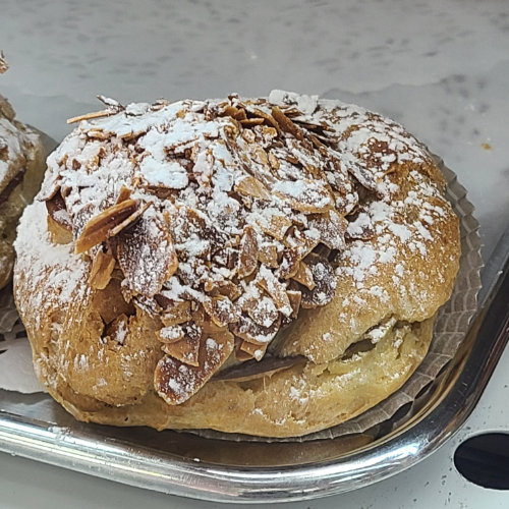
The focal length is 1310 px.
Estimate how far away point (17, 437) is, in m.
0.288
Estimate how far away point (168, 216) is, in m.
0.269
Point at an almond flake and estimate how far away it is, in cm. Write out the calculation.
Pixel: (147, 256)
Edges: (144, 218), (150, 296)
Span in pixels = sqrt((150 - 144)^2 + (296 - 218)^2) = 78 px
Real span ≈ 1.6 cm
Depth = focal length * real span / span in pixels = 1310 * 1.6 / 78 = 26.9 cm
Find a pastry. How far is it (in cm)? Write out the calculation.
Pixel: (234, 265)
Edges: (14, 286), (457, 240)
Span in pixels = sqrt((457 - 14)^2 + (286 - 240)^2) = 445 px
Real span ≈ 9.6 cm
Depth = focal length * real span / span in pixels = 1310 * 9.6 / 445 = 28.3 cm
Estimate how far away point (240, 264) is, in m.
0.270
